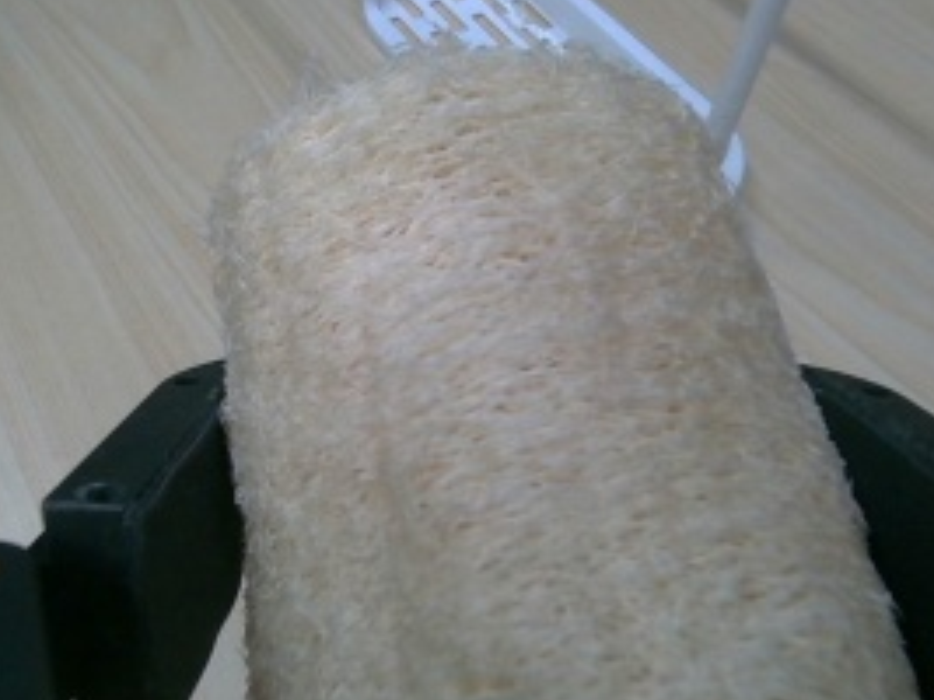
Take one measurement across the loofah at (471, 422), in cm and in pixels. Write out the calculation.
Physical span ~ 5.7 cm
Edges: (233, 437), (813, 401)
Apparent span = sqrt((813 - 233)**2 + (437 - 401)**2) = 581 px
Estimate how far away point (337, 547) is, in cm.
6.4
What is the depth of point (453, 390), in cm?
6.3
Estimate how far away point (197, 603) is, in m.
0.077
